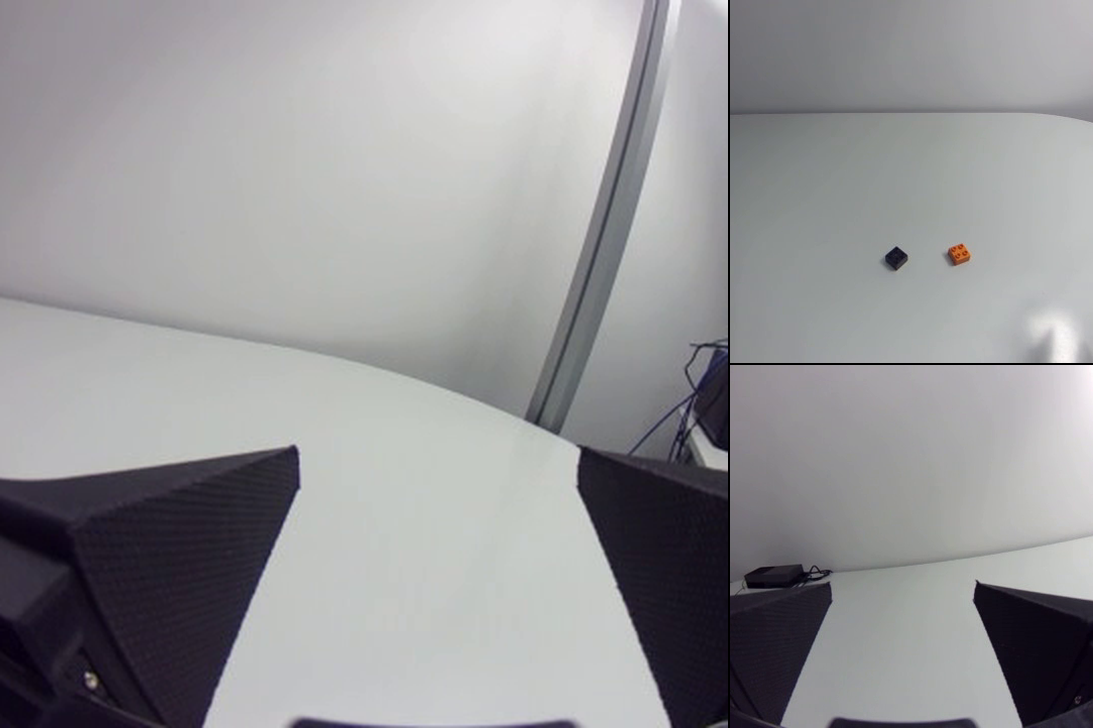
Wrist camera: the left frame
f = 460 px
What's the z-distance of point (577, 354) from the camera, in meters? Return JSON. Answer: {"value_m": 0.672}
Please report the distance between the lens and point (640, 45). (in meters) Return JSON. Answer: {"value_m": 0.527}
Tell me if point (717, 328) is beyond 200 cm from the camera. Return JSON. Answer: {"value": false}
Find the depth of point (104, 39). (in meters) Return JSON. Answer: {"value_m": 0.528}
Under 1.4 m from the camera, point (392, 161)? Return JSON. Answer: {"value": true}
